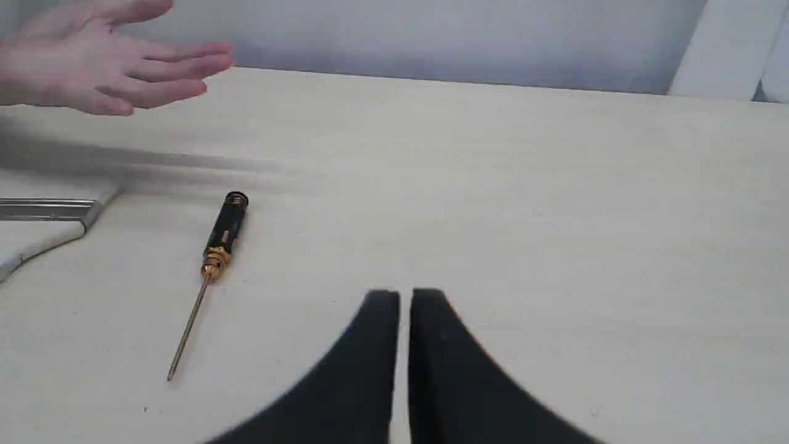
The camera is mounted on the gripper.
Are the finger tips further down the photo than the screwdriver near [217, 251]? Yes.
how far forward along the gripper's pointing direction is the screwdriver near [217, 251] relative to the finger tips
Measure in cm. 22.8 centimetres along the approach axis.
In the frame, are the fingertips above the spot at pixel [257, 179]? No.
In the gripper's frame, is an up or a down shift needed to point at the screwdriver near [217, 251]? It's down.
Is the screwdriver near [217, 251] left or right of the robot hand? Left, no doubt.
